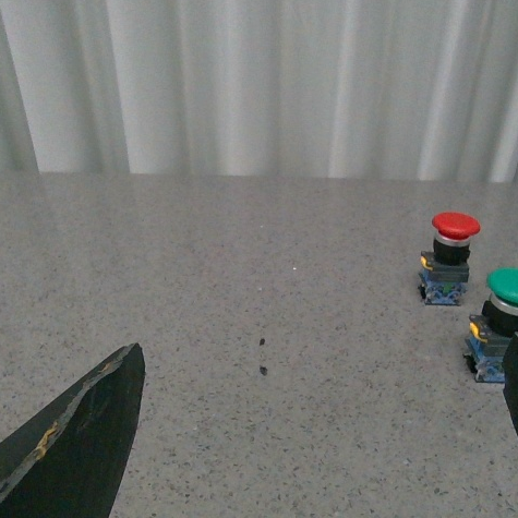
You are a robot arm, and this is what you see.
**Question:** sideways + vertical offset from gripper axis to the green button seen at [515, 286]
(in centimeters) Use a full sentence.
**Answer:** The sideways and vertical offset from the gripper's axis to the green button seen at [515, 286] is 14.3 cm to the right and 8.1 cm down.

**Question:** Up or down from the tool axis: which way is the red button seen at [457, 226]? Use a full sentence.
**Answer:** In the end effector's frame, pointing straight at the red button seen at [457, 226] requires the gripper to move down.

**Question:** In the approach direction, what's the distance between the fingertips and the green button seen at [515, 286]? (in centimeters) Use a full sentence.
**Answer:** Projected onto the approach axis, the distance from the fingertips to the green button seen at [515, 286] comes to 15.2 cm.

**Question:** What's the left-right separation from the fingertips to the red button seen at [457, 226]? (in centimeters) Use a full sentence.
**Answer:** I need to move sideways to line up with the red button seen at [457, 226], and the move is 13.9 cm to the right.

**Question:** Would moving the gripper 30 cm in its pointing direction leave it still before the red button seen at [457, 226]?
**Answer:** No

